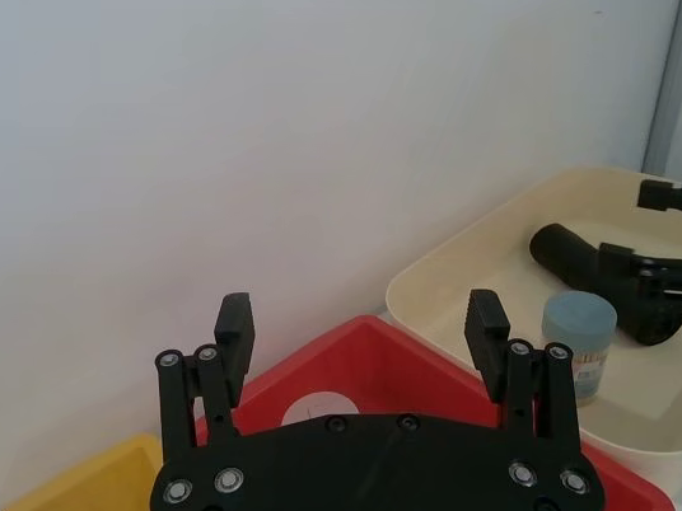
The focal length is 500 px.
camera to pixel x=162, y=233 longer than camera to pixel x=624, y=292? (yes/no)

no

In three-dimensional space, how far apart are pixel x=92, y=148 and pixel x=17, y=254? Measure in cm.

7.6 centimeters

Tell me the distance between pixel x=162, y=233 and pixel x=280, y=34. Measure in cm.

15.5 centimeters

please estimate depth for pixel x=382, y=308
Measure in cm.

52.8 centimeters

What distance separates pixel x=17, y=254 from the camera? Measure in cm.

29.1 centimeters

